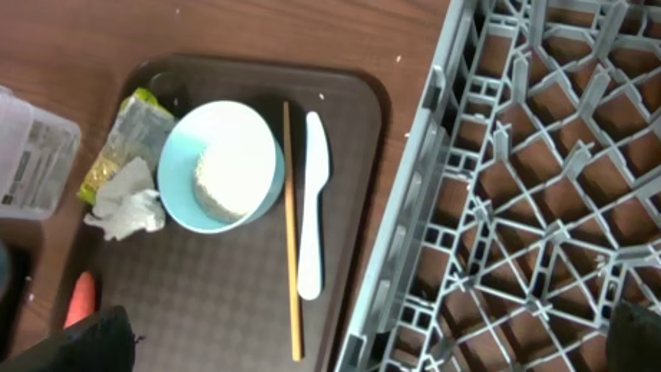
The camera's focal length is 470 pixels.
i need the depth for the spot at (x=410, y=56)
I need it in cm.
Somewhere near 43 centimeters.
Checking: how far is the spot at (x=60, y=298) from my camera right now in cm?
About 51 centimeters from the camera.
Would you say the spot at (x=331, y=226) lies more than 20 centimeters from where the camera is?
Yes
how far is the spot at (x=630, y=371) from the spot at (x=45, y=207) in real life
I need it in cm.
They're about 58 centimeters apart.
